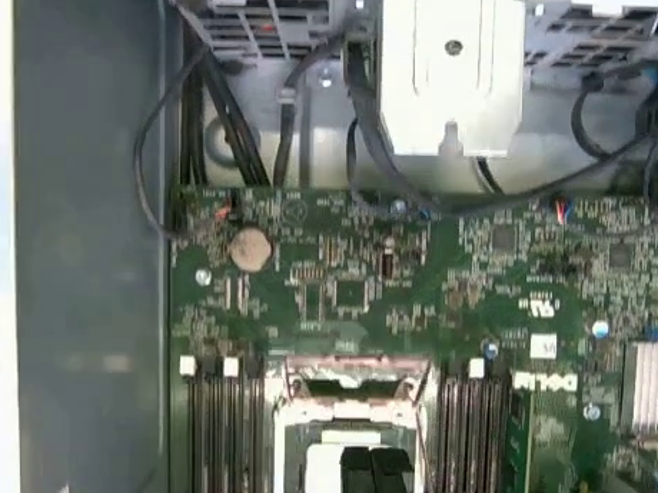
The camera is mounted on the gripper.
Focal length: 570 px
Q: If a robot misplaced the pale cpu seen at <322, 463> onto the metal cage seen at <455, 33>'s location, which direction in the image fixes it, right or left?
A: left
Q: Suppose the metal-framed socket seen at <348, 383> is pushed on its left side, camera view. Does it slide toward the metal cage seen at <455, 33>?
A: yes
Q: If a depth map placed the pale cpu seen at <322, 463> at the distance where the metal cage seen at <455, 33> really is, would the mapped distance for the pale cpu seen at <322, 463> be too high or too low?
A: too low
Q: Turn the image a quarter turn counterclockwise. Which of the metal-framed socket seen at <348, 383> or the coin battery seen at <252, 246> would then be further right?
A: the metal-framed socket
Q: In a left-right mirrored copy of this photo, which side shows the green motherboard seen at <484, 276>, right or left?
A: left
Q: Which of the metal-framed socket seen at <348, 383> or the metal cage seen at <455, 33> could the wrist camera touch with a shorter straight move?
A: the metal cage
